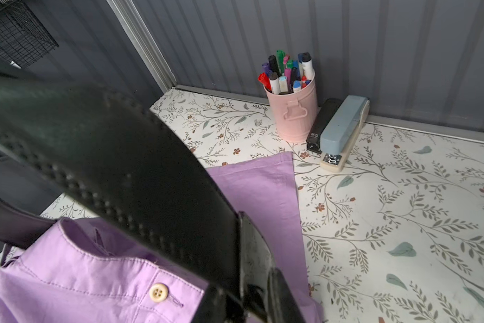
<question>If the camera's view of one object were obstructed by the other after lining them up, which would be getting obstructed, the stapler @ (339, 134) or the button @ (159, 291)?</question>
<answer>The stapler.</answer>
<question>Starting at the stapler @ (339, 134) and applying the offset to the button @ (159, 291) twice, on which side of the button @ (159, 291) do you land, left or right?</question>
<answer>Left.</answer>
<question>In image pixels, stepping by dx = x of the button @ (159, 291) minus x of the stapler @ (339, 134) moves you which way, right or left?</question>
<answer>Left.</answer>
